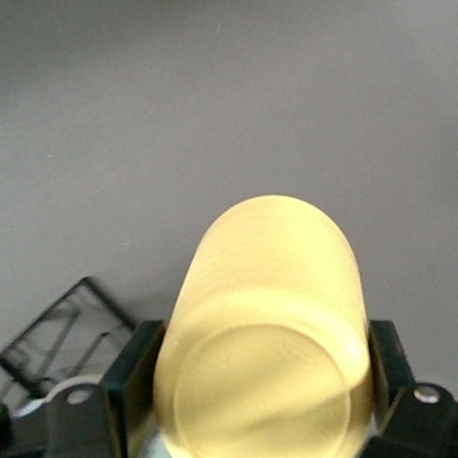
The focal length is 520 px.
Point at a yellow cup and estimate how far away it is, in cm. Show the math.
Position in the image: (264, 389)
Edge pixels: (164, 342), (366, 342)
Apparent span = 366 - 164 = 202 px
True span ~ 5.4 cm
Depth = focal length * true span / apparent span = 520 * 5.4 / 202 = 13.9 cm
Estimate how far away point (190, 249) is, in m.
0.51
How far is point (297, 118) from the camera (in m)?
0.48
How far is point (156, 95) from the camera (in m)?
0.48
